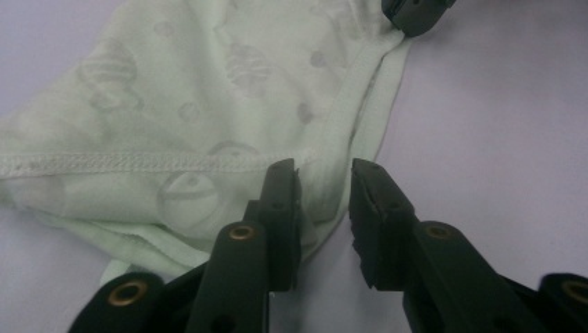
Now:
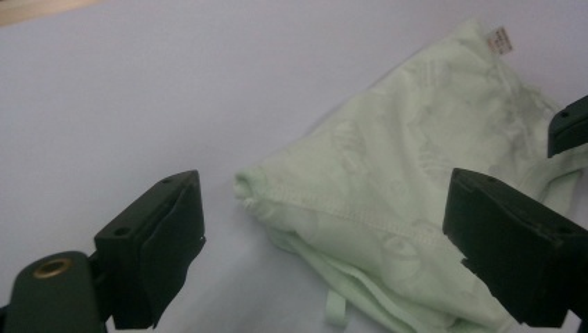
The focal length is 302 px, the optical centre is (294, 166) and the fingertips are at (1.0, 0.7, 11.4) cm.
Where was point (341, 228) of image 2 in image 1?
[98, 186]
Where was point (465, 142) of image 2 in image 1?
[281, 33]
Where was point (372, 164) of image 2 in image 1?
[147, 91]
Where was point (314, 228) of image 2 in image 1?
[60, 196]
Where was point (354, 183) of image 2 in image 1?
[113, 124]
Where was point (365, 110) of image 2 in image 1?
[134, 21]
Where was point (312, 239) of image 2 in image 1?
[63, 210]
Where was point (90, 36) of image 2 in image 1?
out of view
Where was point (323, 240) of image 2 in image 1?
[78, 208]
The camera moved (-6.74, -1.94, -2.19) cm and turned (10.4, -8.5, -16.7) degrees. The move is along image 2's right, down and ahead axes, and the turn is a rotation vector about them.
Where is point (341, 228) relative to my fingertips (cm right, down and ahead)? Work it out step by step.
Same point in image 1: (98, 186)
Lens distortion: small
Corrected for the turn = (98, 186) rotated by (-10.4, 8.5, 16.7) degrees = (149, 190)
Disparity in x = 149 − 341 = -192 px
Pixels from centre = 149 − 294 = -145 px
Depth = (focal length × move right − pixels from centre × move ahead) ÷ disparity = (302 × (-6.74) − (-145) × (-2.19)) ÷ (-192) = (-2035.48 − 317.55) ÷ (-192) = -2353.03 ÷ (-192) = 12.3 cm
Right of the camera = (x − centre x) × depth ÷ focal length = (341 − 294) × 12.3 ÷ 302 = 1.9 cm
Down from the camera = (y − centre y) × depth ÷ focal length = (228 − 166) × 12.3 ÷ 302 = 2.5 cm
Offset = (right, down, depth) − fingertips = (1.9, 2.5, 12.3) − (1.0, 0.7, 11.4) = (0.9, 1.8, 0.9) cm
Between the fingers? no
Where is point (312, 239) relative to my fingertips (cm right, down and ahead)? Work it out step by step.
Same point in image 1: (63, 210)
Lens distortion: small
Corrected for the turn = (63, 210) rotated by (-10.4, 8.5, 16.7) degrees = (113, 202)
Disparity in x = 113 − 312 = -199 px
Pixels from centre = 113 − 294 = -181 px
Depth = (focal length × move right − pixels from centre × move ahead) ÷ disparity = (302 × (-6.74) − (-181) × (-2.19)) ÷ (-199) = (-2035.48 − 396.39) ÷ (-199) = -2431.87 ÷ (-199) = 12.2 cm
Right of the camera = (x − centre x) × depth ÷ focal length = (312 − 294) × 12.2 ÷ 302 = 0.7 cm
Down from the camera = (y − centre y) × depth ÷ focal length = (239 − 166) × 12.2 ÷ 302 = 2.9 cm
Offset = (right, down, depth) − fingertips = (0.7, 2.9, 12.2) − (1.0, 0.7, 11.4) = (-0.3, 2.2, 0.8) cm
Between the fingers? no
